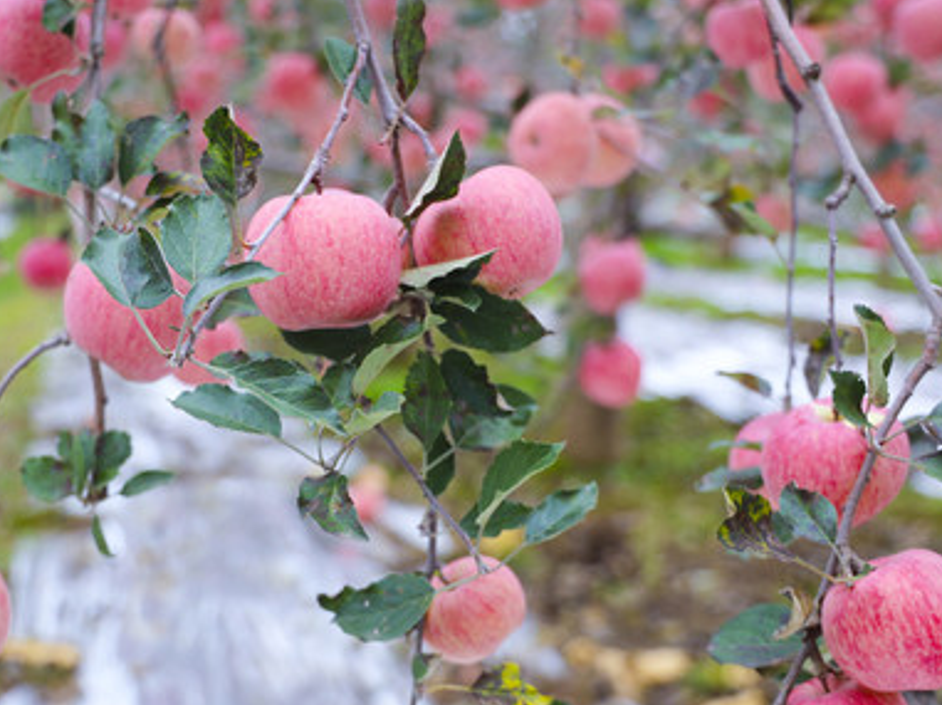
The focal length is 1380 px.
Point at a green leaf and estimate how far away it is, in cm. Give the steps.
Location: (283, 387)
Edges: (221, 354), (342, 424)
Apparent size = √((342 - 221)² + (424 - 354)²) = 140 px
Real size ≈ 6.8 cm
Distance = focal length × real size / apparent size = 1380 × 6.8 / 140 = 67.0 cm
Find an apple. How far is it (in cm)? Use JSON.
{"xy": [903, 624], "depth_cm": 71.5}
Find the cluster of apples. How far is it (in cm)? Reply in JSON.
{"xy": [864, 619], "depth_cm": 72.0}
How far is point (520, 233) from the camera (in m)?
0.758
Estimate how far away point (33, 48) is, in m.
0.992
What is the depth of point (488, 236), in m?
0.740
